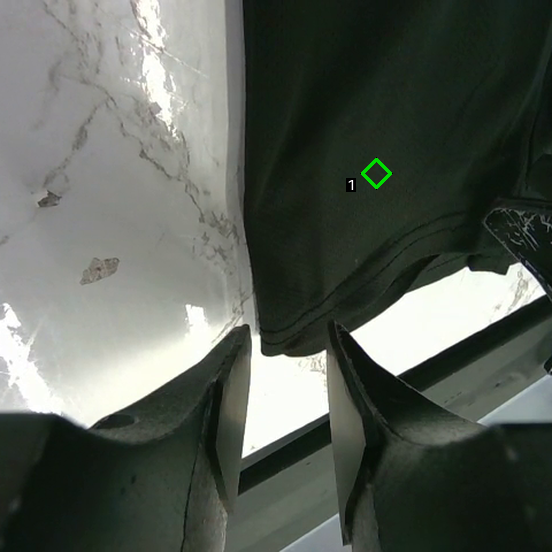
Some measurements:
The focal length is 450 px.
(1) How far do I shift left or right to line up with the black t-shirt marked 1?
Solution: right by 1.2 inches
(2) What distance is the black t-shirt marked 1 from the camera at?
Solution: 5.9 inches
